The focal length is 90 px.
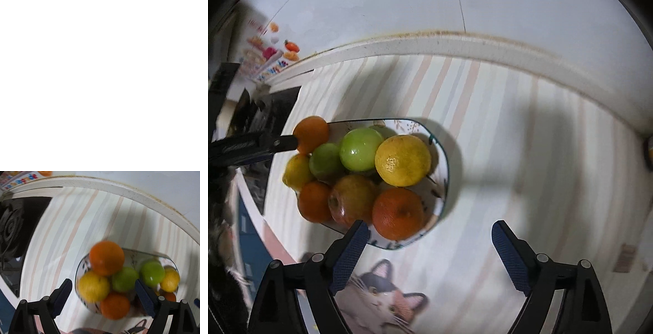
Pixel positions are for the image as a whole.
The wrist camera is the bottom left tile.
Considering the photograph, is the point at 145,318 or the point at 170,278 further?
the point at 145,318

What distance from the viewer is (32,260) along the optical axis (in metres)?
0.228

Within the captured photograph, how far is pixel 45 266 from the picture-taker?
0.224 m

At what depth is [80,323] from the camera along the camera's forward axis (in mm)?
200

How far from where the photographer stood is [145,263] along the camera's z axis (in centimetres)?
17.6

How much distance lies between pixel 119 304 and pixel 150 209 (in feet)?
0.917

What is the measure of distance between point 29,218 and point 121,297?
1.272ft

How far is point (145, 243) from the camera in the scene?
22.1 cm

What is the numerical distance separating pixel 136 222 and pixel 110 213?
0.074 metres

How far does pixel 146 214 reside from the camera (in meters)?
0.230

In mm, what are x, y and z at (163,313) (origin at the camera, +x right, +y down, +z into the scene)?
(49, 47, 45)

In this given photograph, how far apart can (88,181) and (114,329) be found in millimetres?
464

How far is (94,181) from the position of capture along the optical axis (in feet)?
0.730

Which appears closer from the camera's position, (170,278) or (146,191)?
(170,278)

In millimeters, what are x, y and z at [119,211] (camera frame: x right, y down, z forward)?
(56, -118, 234)

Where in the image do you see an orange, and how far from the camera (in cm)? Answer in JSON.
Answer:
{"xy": [106, 257], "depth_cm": 14.2}

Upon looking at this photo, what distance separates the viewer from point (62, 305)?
0.079 m

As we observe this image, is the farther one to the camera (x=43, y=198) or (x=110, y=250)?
(x=43, y=198)

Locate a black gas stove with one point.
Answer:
(9, 231)
